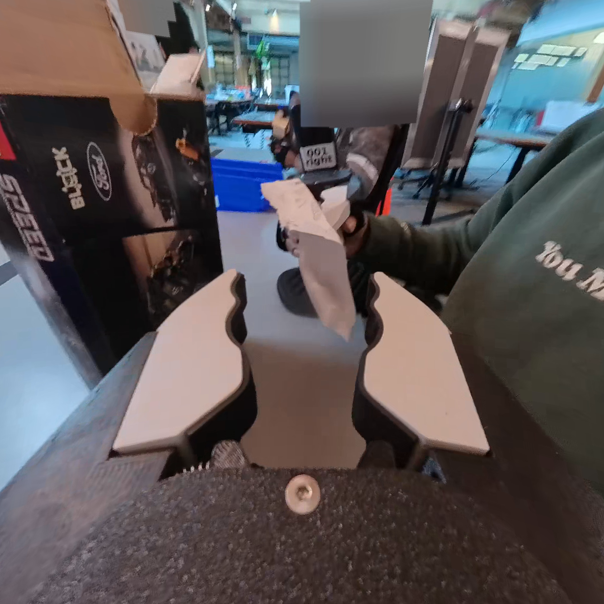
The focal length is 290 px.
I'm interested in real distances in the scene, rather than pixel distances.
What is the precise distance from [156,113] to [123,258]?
0.100 metres

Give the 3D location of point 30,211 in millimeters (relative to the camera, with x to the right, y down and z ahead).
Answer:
(-136, -46, 148)

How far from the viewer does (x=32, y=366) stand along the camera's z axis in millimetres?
339

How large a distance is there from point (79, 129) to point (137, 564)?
0.627ft

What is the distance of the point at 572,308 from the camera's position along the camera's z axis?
7.56 inches

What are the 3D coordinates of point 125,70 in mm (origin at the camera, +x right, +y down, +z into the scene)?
(-140, -185, 228)

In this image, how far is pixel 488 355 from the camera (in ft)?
0.783

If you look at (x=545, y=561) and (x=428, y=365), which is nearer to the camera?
(x=545, y=561)

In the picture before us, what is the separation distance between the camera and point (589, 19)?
3923 millimetres

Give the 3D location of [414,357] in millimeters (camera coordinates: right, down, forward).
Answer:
(32, 15, 81)

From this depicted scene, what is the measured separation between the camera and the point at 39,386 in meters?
0.318

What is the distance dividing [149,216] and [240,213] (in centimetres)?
58.8

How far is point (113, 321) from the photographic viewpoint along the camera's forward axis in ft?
0.667

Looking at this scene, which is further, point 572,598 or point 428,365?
point 428,365

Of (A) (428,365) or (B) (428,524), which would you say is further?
(A) (428,365)

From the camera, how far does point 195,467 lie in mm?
67

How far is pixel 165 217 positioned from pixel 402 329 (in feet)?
0.672

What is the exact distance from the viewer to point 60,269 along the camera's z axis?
0.168 meters

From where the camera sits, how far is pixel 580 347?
0.182 m

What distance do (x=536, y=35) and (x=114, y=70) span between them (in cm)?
732.4
